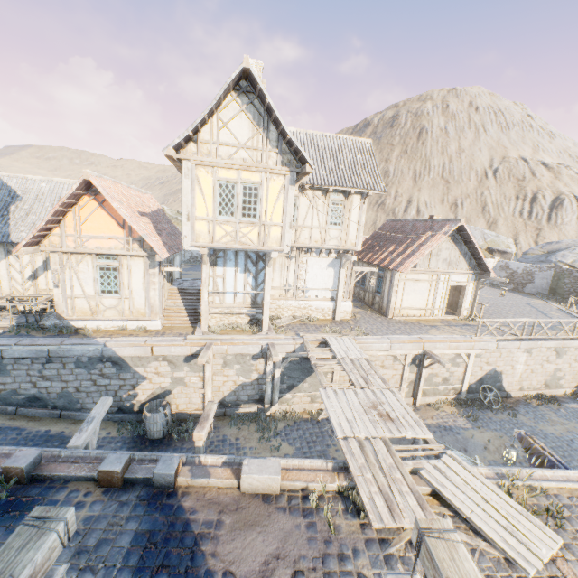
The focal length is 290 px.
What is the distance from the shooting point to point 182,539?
15.2 ft

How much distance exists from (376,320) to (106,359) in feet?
44.2

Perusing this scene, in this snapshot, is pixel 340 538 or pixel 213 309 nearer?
pixel 340 538

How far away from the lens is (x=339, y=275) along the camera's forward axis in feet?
52.2

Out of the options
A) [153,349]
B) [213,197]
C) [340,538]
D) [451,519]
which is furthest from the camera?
[153,349]

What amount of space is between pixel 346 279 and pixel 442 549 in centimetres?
1478

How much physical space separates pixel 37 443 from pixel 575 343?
82.8 feet

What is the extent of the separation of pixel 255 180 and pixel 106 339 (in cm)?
859

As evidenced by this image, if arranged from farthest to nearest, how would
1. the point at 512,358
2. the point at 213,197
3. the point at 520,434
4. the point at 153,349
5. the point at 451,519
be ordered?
1. the point at 512,358
2. the point at 153,349
3. the point at 213,197
4. the point at 520,434
5. the point at 451,519

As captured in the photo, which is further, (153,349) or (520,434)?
(153,349)

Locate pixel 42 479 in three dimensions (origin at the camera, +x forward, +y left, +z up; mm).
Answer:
(5461, 4650, -3592)

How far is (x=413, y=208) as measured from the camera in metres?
58.3

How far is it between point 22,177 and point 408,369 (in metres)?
21.4

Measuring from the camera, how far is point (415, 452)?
6.57m

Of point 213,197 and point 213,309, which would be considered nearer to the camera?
point 213,197

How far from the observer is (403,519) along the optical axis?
4941mm

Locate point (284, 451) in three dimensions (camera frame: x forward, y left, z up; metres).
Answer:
(10.92, 0.15, -6.13)

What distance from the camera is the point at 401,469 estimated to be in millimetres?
6000

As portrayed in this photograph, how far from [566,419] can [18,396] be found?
24.2 m

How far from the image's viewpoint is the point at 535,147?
69.5 m

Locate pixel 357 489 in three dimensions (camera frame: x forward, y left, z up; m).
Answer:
(5.52, -1.30, -3.84)

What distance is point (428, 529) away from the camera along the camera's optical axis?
2059mm

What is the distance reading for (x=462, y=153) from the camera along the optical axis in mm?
67625
